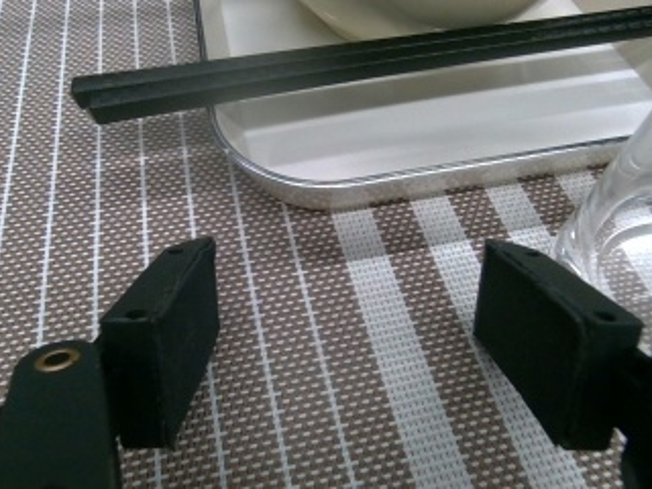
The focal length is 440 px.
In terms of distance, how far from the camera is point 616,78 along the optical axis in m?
0.15

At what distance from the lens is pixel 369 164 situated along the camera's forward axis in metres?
0.13

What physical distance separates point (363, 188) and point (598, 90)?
99mm

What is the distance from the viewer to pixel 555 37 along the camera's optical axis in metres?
0.13

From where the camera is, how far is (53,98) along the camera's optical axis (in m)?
0.14

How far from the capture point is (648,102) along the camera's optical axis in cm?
14.8

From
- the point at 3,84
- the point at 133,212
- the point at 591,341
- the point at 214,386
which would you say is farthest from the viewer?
the point at 3,84

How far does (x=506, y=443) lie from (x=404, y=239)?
0.05 metres

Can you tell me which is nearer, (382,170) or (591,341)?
(591,341)

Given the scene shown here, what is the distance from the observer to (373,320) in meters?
0.11

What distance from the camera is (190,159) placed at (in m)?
0.13

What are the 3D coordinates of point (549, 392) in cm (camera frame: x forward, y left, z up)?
(7.2, -3.6, -2.4)

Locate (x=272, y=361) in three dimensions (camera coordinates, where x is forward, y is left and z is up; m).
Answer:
(0.102, 0.013, -0.027)

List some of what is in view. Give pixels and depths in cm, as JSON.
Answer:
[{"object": "small silver tray", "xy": [443, 127], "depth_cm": 13.9}]

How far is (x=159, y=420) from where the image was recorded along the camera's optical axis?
2.60 inches

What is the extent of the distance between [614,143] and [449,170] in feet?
0.16

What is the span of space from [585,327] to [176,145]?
0.12 m

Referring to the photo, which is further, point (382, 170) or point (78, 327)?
point (382, 170)
